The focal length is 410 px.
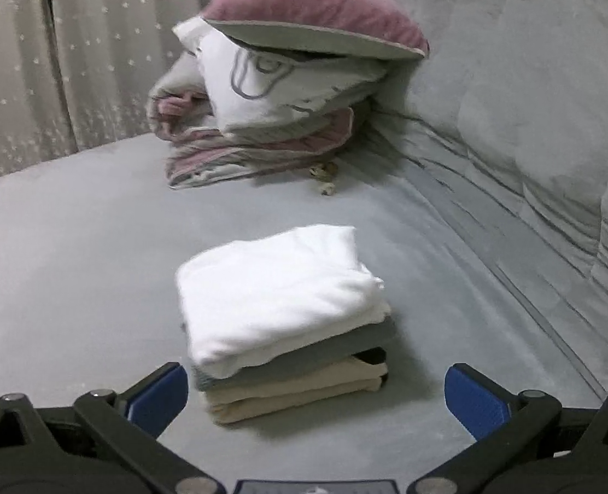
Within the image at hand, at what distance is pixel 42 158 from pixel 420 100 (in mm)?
2565

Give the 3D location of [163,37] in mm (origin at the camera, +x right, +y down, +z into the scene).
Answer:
(-872, -1310, 2171)

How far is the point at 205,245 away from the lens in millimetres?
702

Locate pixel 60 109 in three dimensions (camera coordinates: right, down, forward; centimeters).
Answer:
(-158.0, -91.8, 218.0)

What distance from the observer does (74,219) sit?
86.4 centimetres

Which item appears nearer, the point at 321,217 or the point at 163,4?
the point at 321,217

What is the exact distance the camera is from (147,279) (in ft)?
2.07

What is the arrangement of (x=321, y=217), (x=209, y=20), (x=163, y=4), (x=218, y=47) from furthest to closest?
(x=163, y=4)
(x=218, y=47)
(x=321, y=217)
(x=209, y=20)

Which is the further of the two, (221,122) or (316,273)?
(221,122)

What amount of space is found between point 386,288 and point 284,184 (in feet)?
1.40

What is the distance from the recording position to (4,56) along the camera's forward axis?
6.139ft

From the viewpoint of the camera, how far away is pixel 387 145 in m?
0.88

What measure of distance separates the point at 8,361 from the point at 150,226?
1.325 ft

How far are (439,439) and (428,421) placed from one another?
24mm

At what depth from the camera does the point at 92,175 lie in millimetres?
1124

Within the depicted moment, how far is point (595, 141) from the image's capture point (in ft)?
1.11

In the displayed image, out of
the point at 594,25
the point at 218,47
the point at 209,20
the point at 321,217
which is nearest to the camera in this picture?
the point at 594,25

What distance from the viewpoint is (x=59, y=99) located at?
2.15m

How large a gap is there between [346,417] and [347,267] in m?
0.15

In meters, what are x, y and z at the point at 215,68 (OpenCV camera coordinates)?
(-0.200, -0.404, 0.835)

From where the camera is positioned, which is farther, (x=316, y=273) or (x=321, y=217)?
(x=321, y=217)

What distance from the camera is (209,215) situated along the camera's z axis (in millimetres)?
801

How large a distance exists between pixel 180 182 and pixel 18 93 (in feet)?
6.86
